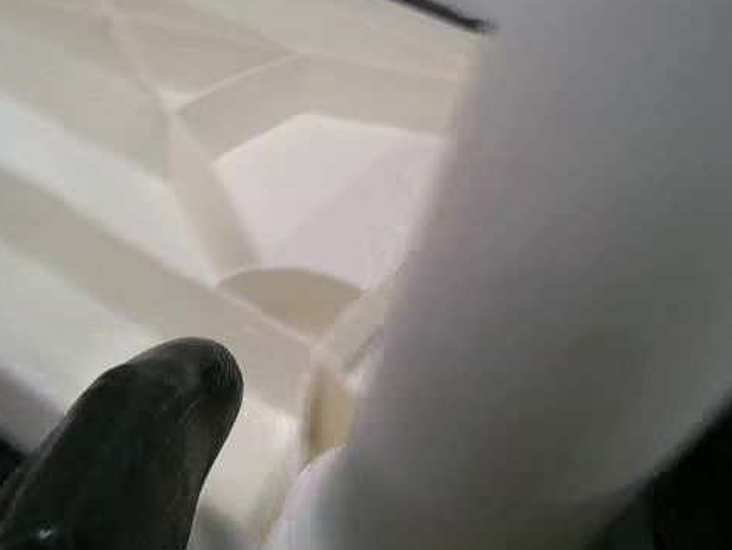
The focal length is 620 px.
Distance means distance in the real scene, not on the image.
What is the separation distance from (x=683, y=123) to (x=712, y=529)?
4.6cm

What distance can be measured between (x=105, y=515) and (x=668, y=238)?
54 millimetres

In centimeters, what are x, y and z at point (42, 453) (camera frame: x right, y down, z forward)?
(-3.2, 1.8, 6.0)

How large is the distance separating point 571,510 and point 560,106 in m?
0.04

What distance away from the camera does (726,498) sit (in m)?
0.07

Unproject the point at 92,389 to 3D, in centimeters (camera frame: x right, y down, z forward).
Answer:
(-3.1, 1.3, 6.9)

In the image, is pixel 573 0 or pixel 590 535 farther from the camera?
pixel 590 535

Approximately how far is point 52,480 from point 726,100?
6.3 centimetres

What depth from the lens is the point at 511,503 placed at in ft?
0.20

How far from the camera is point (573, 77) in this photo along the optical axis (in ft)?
0.15

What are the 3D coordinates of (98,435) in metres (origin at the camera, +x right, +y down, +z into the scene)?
(-0.027, 0.016, 0.061)

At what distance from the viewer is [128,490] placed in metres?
0.06

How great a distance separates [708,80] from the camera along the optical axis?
0.04 m

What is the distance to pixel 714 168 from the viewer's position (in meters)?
0.04

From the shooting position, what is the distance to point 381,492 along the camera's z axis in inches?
2.56

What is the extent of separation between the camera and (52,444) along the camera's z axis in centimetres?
6.1

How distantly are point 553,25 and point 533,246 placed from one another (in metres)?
0.02

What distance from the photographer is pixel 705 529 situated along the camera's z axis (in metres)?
0.07

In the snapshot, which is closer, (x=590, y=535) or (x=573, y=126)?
(x=573, y=126)
